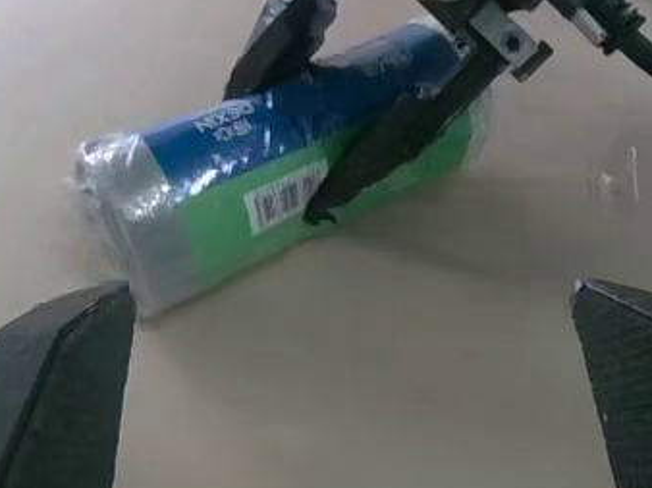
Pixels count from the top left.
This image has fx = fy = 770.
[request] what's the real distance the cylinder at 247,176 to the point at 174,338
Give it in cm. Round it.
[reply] 6 centimetres
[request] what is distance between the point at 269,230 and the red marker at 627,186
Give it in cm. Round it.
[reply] There isn't a red marker in this view.
